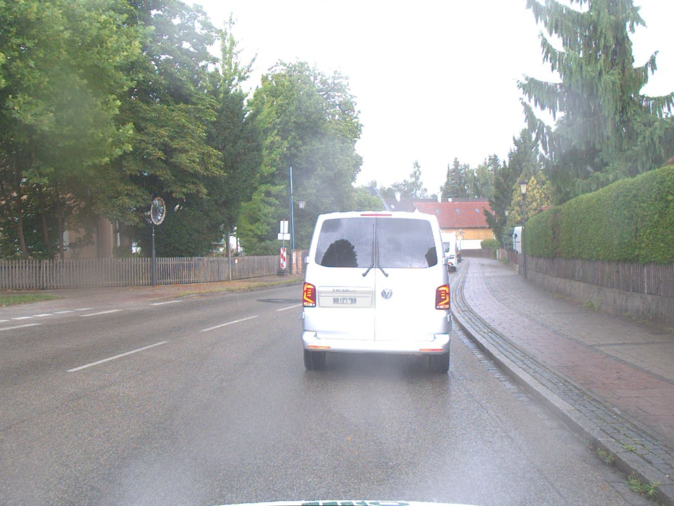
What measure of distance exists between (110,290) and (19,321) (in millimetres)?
8711

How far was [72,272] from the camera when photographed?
2329cm

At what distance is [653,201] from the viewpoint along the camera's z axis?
12.3 metres

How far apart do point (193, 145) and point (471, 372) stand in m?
17.1

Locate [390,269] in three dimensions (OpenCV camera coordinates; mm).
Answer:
(617, 178, 7909)

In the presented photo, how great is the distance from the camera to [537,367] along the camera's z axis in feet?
27.5

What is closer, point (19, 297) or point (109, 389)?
point (109, 389)

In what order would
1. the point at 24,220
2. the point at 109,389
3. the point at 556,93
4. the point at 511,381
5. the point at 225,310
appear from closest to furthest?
the point at 109,389, the point at 511,381, the point at 225,310, the point at 556,93, the point at 24,220

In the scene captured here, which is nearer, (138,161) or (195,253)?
(138,161)

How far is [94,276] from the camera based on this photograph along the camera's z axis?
23694 millimetres

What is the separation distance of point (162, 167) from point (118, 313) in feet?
25.6

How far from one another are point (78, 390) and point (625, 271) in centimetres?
1096

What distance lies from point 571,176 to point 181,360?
17.0 meters

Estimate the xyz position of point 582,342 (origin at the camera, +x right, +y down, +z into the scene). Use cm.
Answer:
(366, 127, 1024)

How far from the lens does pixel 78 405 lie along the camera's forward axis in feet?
21.9

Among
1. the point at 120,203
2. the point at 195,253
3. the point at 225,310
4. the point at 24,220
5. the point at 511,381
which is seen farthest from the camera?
the point at 195,253

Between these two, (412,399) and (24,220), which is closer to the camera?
(412,399)

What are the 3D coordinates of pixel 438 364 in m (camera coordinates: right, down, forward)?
(1.16, 1.21, 7.84)

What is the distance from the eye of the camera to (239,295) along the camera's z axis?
22.1m

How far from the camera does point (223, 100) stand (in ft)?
85.1

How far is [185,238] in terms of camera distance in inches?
1035

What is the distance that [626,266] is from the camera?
1390cm

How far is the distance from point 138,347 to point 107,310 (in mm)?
6205
